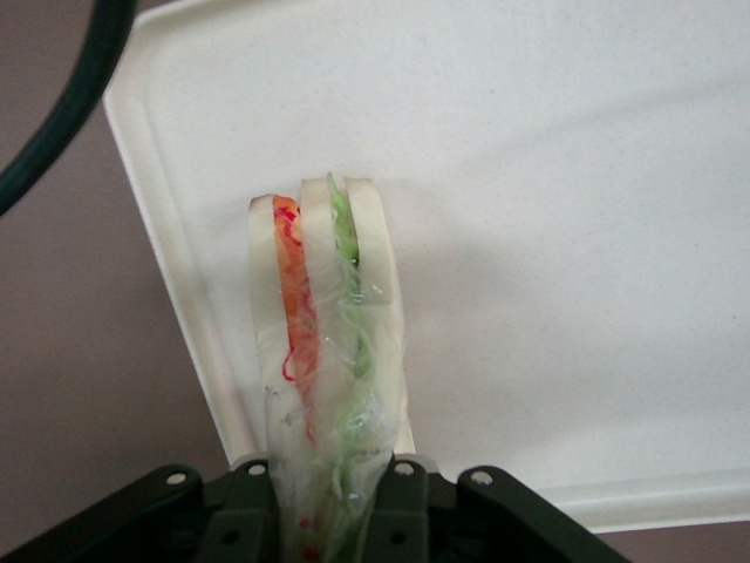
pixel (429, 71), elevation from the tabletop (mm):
0
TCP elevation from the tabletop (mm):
60
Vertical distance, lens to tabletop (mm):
201
